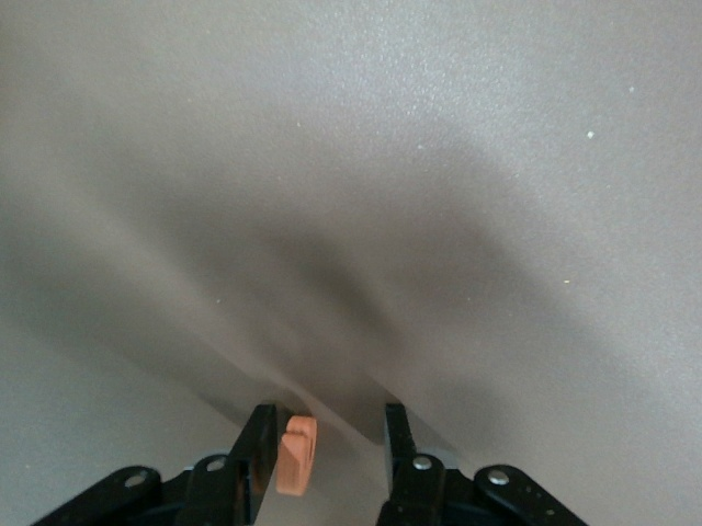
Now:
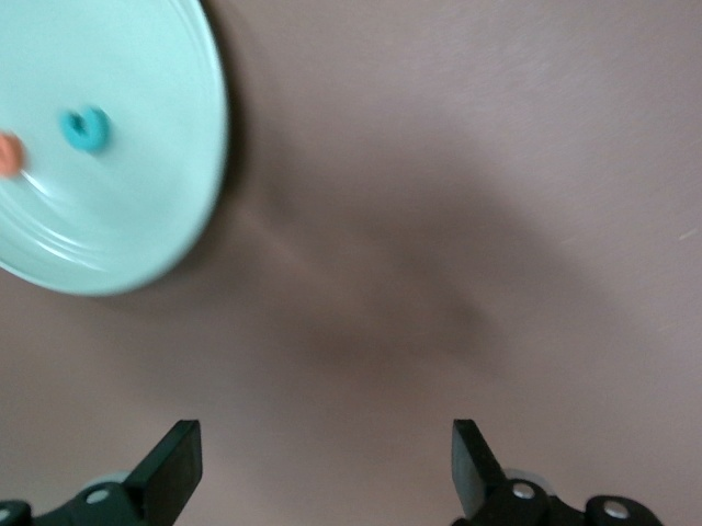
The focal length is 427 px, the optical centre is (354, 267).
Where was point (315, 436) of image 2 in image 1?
[87, 466]
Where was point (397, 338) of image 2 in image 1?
[186, 309]
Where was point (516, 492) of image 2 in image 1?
on the gripper
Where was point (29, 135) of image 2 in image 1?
out of view
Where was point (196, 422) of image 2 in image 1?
on the gripper
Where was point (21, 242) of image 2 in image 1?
out of view
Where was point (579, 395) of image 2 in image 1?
[451, 389]
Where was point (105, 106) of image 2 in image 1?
out of view
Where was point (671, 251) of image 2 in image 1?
[567, 162]
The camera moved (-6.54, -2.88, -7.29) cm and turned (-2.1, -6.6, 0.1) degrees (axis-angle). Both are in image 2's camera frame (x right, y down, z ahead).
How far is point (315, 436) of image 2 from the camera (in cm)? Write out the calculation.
In image 1: (87, 466)
Lens distortion: small
With the camera's turn undone = (87, 466) rotated by (2.1, 6.6, -0.1) degrees = (155, 436)
Parallax in x = 155 - 315 = -160 px
Pixels from centre = 155 - 354 = -199 px
Depth = (focal length * move right - pixels from centre * move ahead) / parallax = (427 * (-6.54) - (-199) * (-7.29)) / (-160) = (-2792.58 - 1450.71) / (-160) = -4243.29 / (-160) = 26.5 cm
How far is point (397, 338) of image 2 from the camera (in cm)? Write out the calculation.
In image 1: (186, 309)
Lens distortion: small
With the camera's turn undone = (186, 309) rotated by (2.1, 6.6, -0.1) degrees = (241, 292)
Parallax in x = 241 - 397 = -156 px
Pixels from centre = 241 - 354 = -113 px
Depth = (focal length * move right - pixels from centre * move ahead) / parallax = (427 * (-6.54) - (-113) * (-7.29)) / (-156) = (-2792.58 - 823.77) / (-156) = -3616.35 / (-156) = 23.2 cm
